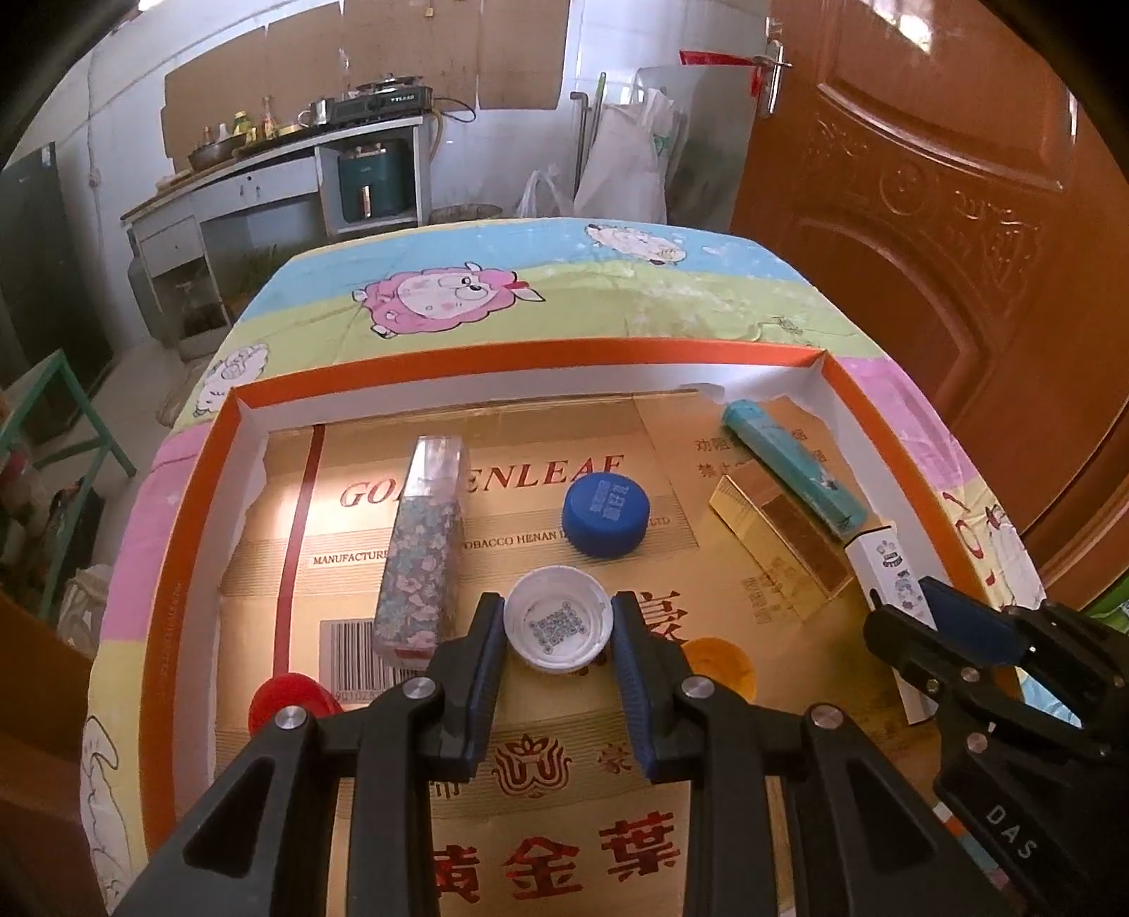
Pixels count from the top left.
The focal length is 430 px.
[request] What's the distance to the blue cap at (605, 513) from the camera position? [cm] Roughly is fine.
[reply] about 14 cm
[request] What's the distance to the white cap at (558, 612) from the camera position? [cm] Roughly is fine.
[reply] about 12 cm
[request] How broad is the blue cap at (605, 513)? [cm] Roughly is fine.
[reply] about 3 cm
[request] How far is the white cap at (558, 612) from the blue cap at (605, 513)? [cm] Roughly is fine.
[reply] about 4 cm
